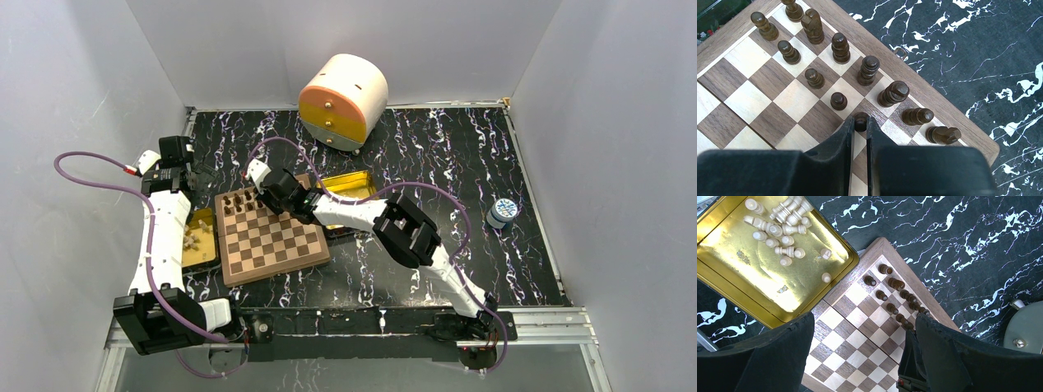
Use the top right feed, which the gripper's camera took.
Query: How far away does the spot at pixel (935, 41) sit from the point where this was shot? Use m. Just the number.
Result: 0.218
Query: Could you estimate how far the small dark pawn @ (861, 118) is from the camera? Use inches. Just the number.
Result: 6.0
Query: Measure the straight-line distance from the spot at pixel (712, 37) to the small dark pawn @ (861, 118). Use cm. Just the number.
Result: 15.8
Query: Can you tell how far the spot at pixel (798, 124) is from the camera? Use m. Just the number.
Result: 0.161
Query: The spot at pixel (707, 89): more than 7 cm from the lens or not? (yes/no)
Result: Yes.
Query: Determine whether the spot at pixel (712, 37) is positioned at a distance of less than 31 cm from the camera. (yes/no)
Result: Yes.
